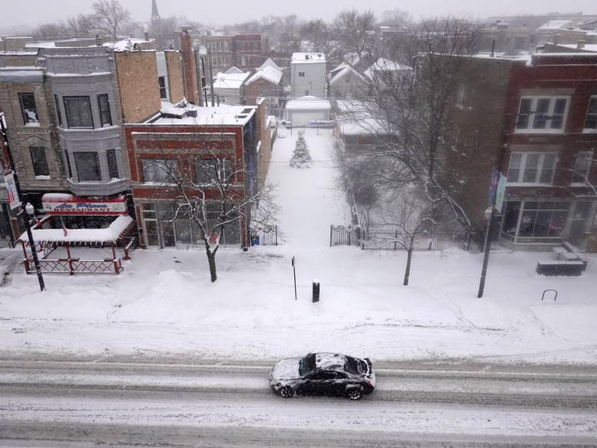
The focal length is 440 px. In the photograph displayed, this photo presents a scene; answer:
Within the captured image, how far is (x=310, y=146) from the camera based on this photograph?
48.7 metres

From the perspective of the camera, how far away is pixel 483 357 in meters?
17.0

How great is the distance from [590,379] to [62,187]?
1070 inches

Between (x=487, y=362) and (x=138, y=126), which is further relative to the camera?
(x=138, y=126)

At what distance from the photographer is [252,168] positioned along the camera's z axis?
28.7m

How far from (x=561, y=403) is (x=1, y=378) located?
1949 centimetres

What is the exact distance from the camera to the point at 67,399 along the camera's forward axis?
14530mm

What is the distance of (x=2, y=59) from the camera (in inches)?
899

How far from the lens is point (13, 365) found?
53.3ft

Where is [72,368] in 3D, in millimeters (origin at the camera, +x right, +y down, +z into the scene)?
(-8527, 5454, 16117)

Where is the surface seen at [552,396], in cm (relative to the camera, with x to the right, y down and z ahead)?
(854, 581, 1493)

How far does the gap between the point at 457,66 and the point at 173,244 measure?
19754 millimetres

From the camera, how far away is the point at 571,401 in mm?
14730

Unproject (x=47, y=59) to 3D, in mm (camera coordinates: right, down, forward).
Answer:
(-13208, -8679, 22464)

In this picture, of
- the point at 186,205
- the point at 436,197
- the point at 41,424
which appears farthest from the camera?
the point at 436,197

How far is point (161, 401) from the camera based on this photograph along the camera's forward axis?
14520 mm

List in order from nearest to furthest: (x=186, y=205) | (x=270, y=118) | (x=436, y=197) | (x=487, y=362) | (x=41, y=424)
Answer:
(x=41, y=424) → (x=487, y=362) → (x=186, y=205) → (x=436, y=197) → (x=270, y=118)

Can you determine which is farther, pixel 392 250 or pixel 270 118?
pixel 270 118

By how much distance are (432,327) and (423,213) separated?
11286 millimetres

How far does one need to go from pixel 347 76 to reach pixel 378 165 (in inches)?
1523

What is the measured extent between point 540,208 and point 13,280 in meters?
29.3

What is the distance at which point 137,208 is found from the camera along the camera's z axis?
25.4 metres

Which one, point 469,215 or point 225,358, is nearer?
point 225,358
